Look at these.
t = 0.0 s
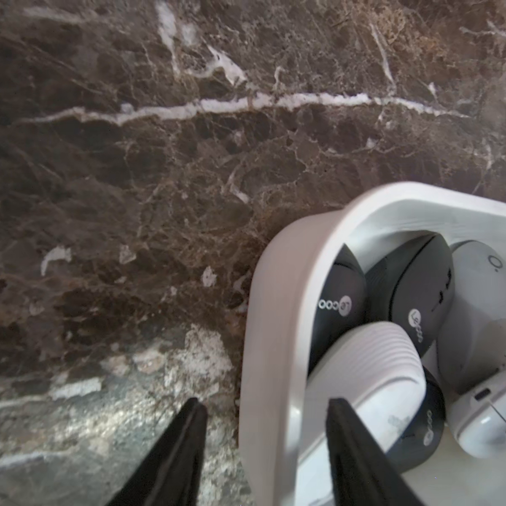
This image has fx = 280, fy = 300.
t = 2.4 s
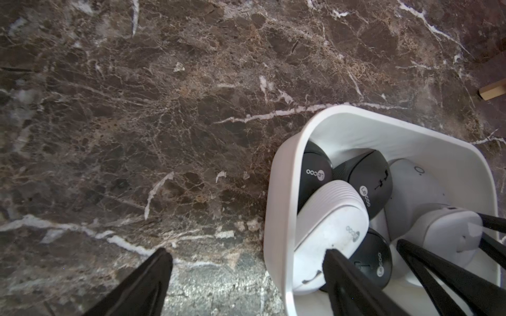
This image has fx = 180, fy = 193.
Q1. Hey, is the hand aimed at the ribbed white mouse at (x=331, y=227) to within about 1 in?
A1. nope

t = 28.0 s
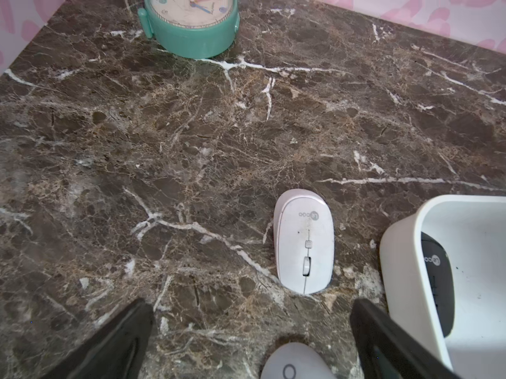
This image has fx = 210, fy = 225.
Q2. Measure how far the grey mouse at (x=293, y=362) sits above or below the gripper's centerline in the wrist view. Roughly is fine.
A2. down by 4 in

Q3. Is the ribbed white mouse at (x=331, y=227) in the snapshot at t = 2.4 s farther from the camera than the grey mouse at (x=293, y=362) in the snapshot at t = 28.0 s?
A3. nope

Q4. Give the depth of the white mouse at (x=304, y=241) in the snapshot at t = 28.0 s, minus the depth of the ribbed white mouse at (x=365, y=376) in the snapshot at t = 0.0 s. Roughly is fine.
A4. 3 in

